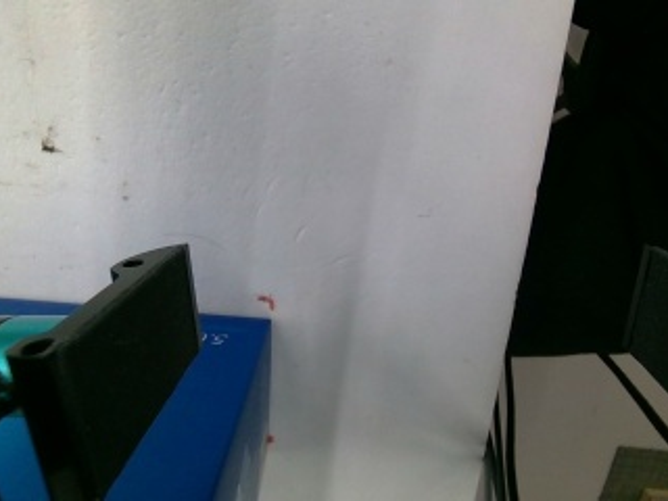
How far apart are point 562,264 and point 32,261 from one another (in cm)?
33.7

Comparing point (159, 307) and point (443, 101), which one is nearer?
point (159, 307)

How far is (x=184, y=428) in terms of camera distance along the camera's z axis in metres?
0.174

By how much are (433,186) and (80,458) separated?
209mm

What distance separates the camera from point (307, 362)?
0.273m

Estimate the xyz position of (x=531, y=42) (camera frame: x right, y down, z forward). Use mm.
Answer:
(101, -106, 222)

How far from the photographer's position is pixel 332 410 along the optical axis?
11.11 inches

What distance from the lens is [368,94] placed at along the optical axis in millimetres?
230

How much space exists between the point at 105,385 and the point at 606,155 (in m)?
0.359

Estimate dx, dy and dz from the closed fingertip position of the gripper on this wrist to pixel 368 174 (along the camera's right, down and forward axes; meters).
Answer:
(0.000, -0.048, 0.129)

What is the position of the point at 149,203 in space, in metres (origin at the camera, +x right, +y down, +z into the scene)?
(-0.096, -0.025, 0.247)

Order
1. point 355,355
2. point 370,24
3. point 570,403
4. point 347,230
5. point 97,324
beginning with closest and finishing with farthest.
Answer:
point 97,324
point 370,24
point 347,230
point 355,355
point 570,403

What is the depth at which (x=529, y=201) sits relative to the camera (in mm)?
244

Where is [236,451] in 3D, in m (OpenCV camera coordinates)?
(-0.037, 0.078, 0.179)

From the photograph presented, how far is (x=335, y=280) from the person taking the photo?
0.847 feet

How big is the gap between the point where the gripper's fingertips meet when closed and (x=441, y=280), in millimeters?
152

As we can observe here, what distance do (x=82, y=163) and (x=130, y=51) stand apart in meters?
0.062

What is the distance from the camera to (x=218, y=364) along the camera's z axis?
0.216m

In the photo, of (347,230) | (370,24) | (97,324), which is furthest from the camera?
(347,230)

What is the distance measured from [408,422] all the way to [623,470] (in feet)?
3.719

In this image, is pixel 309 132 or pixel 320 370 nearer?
pixel 309 132

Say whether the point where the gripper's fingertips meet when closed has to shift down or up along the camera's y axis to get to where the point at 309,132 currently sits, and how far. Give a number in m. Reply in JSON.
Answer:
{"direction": "up", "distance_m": 0.068}

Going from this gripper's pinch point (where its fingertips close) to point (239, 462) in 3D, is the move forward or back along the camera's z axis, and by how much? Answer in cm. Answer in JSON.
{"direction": "forward", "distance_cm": 7.2}

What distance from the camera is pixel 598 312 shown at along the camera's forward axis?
32.3 cm

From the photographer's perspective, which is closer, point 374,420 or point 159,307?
point 159,307

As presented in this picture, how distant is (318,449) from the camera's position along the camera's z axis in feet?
0.953

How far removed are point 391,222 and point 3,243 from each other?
20.7 centimetres
